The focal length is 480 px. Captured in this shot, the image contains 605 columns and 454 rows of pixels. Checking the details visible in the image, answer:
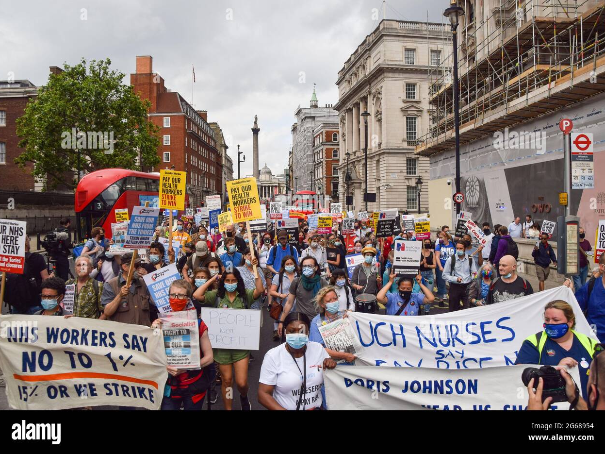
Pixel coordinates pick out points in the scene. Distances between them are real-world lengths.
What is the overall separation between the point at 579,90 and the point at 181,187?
1383 cm

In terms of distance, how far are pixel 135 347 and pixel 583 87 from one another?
659 inches

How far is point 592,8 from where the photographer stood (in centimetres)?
1976

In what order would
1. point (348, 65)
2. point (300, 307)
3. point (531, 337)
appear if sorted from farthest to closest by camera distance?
point (348, 65), point (300, 307), point (531, 337)

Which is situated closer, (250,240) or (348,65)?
(250,240)

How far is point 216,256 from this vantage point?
29.3 feet

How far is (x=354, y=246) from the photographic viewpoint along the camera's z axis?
11905mm

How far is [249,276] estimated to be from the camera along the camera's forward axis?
26.0ft

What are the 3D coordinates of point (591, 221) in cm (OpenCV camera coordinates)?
(969, -20, 1620)

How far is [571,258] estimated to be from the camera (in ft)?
24.0

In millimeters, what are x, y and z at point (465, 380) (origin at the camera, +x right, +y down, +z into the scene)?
(1391, 1308, 4116)

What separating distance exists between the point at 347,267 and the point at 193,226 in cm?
1587

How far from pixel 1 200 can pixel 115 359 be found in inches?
1248

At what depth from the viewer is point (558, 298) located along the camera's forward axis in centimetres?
543

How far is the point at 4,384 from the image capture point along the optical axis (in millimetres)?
5850

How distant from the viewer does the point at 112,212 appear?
22.9m

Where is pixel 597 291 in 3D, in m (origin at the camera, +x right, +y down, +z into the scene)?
(3.43, 0.75, 5.60)

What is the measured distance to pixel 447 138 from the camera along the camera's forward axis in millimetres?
29995

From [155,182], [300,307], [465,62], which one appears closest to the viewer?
[300,307]

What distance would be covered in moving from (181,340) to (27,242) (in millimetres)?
4503

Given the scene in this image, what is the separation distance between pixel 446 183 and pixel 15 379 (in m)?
31.9

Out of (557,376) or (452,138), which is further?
(452,138)

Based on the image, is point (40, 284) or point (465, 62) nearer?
point (40, 284)
